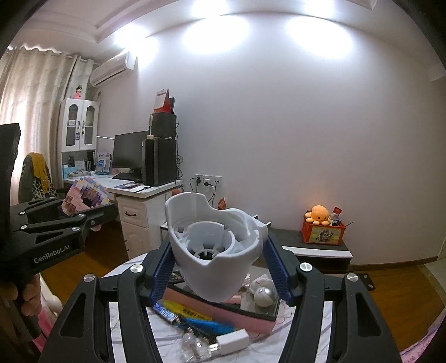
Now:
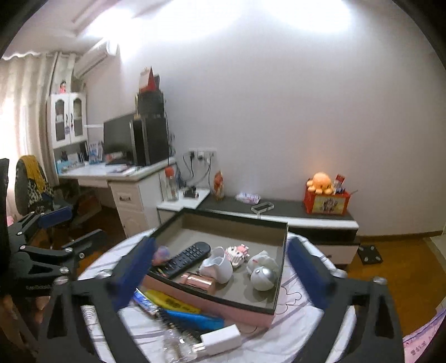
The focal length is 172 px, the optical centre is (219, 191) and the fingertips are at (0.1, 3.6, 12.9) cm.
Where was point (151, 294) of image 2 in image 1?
[169, 304]
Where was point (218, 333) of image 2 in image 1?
[230, 335]
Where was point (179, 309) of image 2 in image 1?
[194, 317]
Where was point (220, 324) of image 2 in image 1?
[230, 328]
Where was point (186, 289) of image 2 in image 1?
[201, 299]
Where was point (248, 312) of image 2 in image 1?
[253, 319]
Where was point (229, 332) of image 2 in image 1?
[239, 335]
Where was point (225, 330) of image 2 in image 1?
[236, 333]
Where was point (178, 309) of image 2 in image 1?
[194, 317]
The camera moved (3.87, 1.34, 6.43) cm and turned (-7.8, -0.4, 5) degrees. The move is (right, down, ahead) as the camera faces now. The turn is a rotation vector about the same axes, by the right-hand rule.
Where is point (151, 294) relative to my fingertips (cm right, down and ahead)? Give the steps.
In image 1: (169, 304)
Lens distortion: too large to triangulate
Depth by eye ≈ 24.3 cm
Right of the camera ≈ -11.9 cm
Down from the camera ≈ 17.9 cm
From the fingertips = (right, down, depth) - fingertips = (-11.9, 17.9, 24.3) - (0.1, 3.6, 12.9) = (-12.0, 14.3, 11.4) cm
Is that point where the fingertips would close? no
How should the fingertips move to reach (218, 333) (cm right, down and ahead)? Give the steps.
In image 1: (230, 335)
Lens distortion: too large to triangulate
Depth by eye ≈ 16.5 cm
Right of the camera ≈ -0.2 cm
Down from the camera ≈ 18.3 cm
From the fingertips = (right, down, depth) - fingertips = (-0.2, 18.3, 16.5) - (0.1, 3.6, 12.9) = (-0.3, 14.7, 3.6) cm
Is that point where the fingertips would close? no
